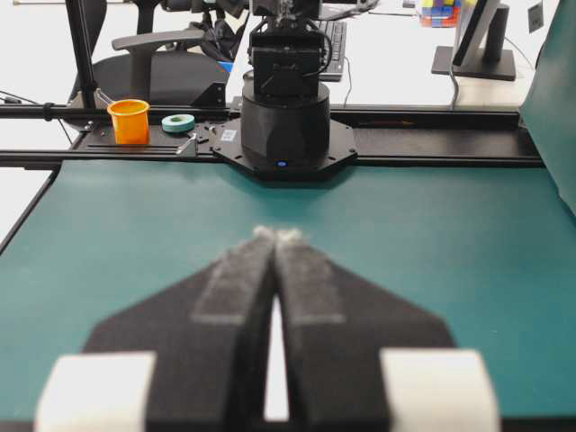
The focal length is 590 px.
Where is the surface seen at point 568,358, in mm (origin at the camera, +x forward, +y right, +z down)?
(475, 231, 109)

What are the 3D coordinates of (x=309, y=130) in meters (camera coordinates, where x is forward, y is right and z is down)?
(0.682, 0.029, -0.109)

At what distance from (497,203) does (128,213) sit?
1.387ft

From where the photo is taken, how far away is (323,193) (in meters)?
0.69

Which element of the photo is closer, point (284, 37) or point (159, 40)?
point (284, 37)

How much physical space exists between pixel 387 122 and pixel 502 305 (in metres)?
0.40

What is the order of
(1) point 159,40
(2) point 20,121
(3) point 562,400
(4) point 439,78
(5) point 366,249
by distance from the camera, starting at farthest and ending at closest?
(1) point 159,40, (4) point 439,78, (2) point 20,121, (5) point 366,249, (3) point 562,400

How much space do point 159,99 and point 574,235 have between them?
1004 millimetres

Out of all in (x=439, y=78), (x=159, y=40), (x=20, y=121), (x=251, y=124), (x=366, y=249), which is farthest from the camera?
(x=159, y=40)

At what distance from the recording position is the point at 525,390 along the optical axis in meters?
0.45

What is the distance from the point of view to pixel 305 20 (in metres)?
0.63

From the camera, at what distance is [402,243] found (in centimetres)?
60.9

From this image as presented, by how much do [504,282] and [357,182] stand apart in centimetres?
22.6

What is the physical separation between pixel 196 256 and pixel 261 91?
214mm

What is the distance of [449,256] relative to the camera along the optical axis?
1.941ft

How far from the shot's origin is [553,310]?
1.728ft

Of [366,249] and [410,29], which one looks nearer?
[366,249]

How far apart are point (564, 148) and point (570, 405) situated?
0.35m

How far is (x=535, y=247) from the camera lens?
611 mm

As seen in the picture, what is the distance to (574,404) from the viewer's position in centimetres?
43.5

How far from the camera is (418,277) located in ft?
1.84

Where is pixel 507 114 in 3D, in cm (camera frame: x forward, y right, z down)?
(85.4, 32.5, -16.0)

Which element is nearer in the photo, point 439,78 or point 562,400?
point 562,400
